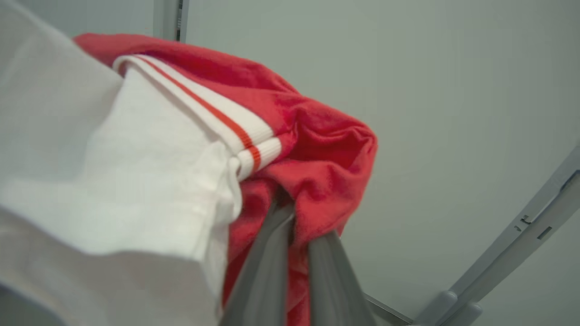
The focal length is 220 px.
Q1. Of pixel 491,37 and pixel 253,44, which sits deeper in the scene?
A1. pixel 253,44

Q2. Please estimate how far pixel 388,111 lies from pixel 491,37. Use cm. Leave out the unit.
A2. 21.7

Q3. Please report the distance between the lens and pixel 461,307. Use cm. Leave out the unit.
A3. 55.3

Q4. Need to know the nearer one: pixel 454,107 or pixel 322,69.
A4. pixel 454,107

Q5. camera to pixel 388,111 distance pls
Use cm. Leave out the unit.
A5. 49.8

